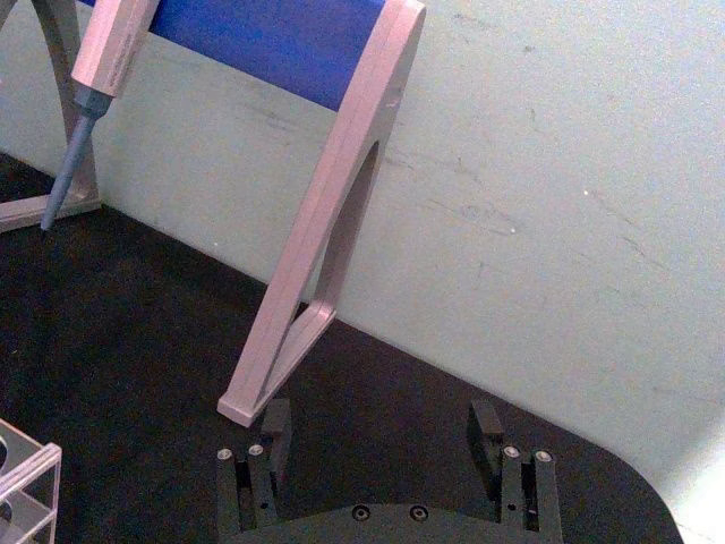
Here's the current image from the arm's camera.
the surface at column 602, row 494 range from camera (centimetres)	35.9
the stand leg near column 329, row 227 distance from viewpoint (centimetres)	26.7
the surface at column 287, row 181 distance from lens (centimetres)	42.1
